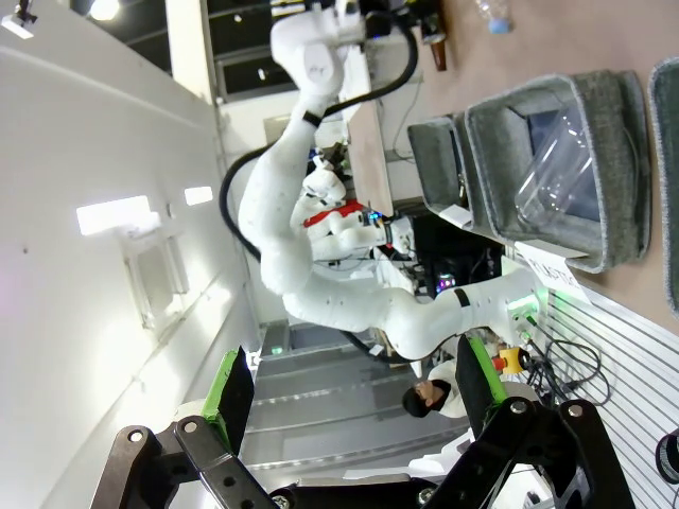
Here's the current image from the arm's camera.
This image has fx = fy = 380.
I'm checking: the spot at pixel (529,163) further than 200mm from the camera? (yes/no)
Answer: yes
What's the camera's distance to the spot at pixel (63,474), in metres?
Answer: 1.225m
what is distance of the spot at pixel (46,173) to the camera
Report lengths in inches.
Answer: 62.4in
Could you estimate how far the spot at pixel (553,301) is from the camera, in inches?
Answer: 32.1in
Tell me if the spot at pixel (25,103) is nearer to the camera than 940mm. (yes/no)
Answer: no
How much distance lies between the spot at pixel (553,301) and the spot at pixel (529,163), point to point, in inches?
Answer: 15.8in
